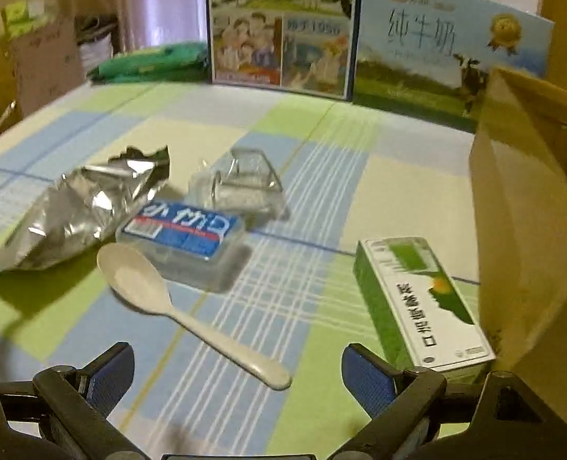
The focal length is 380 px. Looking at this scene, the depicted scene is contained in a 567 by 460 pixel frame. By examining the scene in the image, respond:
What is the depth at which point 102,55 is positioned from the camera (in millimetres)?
1326

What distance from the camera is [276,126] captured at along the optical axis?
464 mm

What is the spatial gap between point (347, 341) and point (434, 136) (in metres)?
0.35

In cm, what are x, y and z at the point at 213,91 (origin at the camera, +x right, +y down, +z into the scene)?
(-10.1, -21.0, 55.6)

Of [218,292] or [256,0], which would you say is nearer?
[218,292]

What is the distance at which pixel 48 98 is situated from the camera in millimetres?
1079

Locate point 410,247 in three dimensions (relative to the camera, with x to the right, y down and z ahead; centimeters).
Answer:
(8.9, 1.1, 26.4)

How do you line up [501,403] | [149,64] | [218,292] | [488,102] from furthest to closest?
[149,64] → [488,102] → [218,292] → [501,403]

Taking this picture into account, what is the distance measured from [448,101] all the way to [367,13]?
16.1 centimetres

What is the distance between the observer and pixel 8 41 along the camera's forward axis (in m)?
0.84

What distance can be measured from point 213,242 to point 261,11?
39.5 cm

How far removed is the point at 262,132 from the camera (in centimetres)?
44.9

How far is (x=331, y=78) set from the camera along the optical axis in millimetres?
528

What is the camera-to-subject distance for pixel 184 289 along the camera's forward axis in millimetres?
258

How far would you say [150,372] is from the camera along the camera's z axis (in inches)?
8.04

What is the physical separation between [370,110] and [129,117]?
0.33 meters

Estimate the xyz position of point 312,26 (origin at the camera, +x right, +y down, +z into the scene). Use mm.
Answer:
(46, -281, 487)

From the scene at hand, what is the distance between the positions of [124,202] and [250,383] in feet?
0.59

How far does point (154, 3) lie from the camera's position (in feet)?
4.46

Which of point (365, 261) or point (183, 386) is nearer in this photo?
point (183, 386)

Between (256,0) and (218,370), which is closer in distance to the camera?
(218,370)

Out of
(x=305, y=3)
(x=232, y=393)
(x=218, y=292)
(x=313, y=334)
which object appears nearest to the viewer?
(x=232, y=393)

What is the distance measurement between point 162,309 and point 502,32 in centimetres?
51.1
